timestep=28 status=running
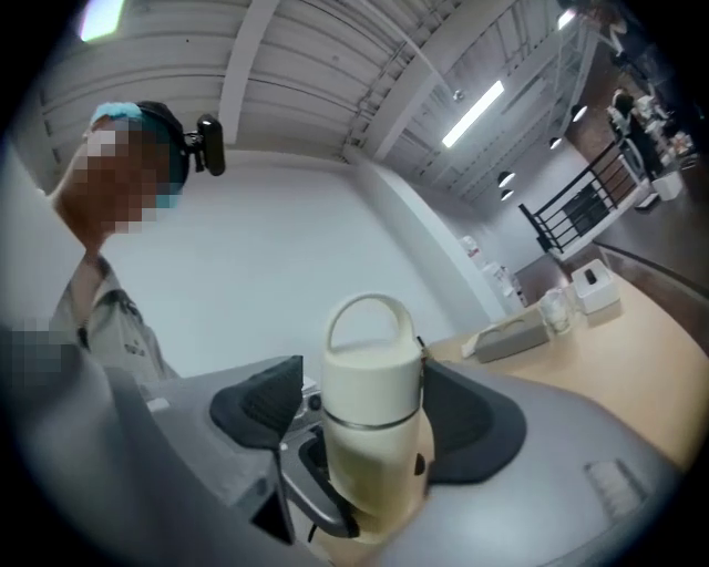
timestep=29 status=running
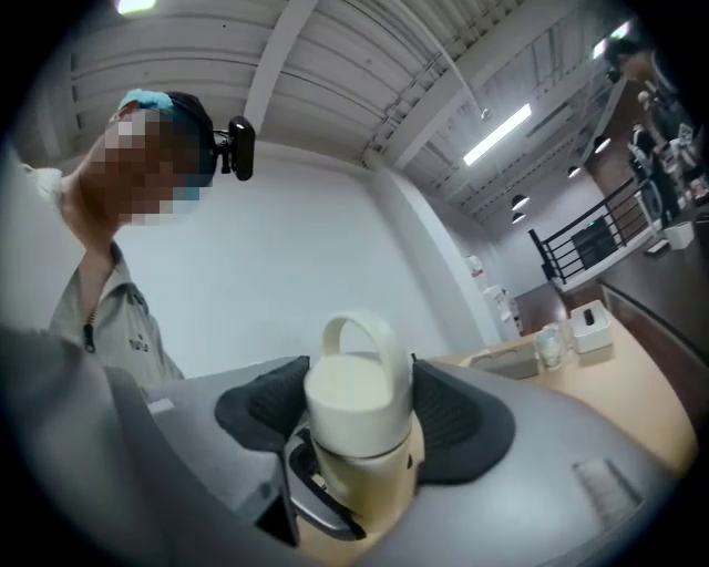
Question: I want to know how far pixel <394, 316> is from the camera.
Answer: 106.0 centimetres

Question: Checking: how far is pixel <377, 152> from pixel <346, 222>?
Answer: 131.0 centimetres

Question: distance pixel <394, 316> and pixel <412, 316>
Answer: 17.6 centimetres

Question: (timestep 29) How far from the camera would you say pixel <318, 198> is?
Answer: 116.3 centimetres

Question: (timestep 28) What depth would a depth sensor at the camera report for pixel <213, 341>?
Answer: 50.6 centimetres

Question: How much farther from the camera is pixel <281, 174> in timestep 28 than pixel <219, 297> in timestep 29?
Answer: 60.7 centimetres

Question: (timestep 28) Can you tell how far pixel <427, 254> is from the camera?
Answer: 136.4 centimetres

